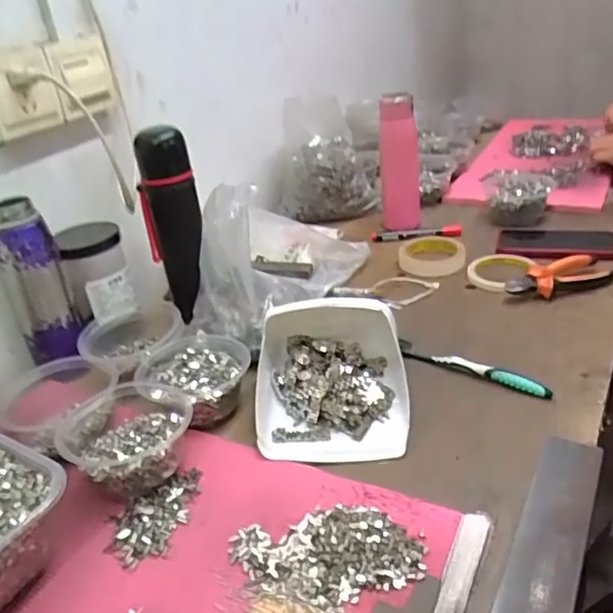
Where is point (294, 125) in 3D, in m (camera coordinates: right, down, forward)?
(-0.021, -0.316, 1.040)

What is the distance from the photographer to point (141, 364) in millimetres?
656

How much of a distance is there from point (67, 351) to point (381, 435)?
0.392 metres

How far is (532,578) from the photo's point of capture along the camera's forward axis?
0.430 m

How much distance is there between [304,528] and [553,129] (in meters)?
1.190

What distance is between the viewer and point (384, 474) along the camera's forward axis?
53.6 cm

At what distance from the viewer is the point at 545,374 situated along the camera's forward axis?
64.6 cm

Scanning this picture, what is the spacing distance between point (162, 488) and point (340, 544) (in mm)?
176

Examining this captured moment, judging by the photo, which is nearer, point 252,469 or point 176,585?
point 176,585

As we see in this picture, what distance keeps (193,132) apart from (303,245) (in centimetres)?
43.1

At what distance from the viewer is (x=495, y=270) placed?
0.839 m

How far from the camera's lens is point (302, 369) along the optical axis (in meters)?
0.626

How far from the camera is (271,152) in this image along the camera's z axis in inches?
48.97

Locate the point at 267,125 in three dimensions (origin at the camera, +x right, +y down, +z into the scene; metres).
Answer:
(-0.077, -0.362, 1.191)

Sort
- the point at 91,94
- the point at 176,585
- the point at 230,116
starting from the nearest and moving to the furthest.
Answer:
the point at 176,585
the point at 91,94
the point at 230,116

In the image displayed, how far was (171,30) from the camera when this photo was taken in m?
0.998

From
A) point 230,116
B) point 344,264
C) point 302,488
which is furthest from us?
point 230,116

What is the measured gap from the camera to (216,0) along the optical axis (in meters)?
0.938

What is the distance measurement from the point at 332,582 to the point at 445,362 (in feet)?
0.994

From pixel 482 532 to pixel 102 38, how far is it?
0.711m

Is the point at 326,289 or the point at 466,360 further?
the point at 326,289

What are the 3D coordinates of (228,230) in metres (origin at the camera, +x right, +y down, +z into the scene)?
(-0.090, -0.088, 0.688)

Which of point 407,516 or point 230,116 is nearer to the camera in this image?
point 407,516
